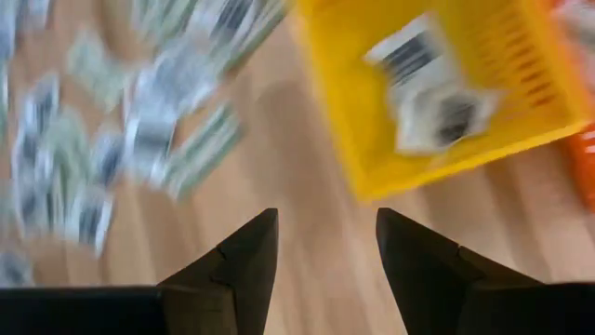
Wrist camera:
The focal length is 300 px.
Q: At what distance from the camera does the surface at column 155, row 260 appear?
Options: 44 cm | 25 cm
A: 25 cm
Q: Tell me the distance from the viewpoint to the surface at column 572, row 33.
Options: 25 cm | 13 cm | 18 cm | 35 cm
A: 18 cm
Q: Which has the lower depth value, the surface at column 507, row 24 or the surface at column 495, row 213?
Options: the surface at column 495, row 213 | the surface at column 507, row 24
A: the surface at column 507, row 24
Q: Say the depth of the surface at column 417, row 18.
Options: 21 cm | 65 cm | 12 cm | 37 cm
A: 21 cm
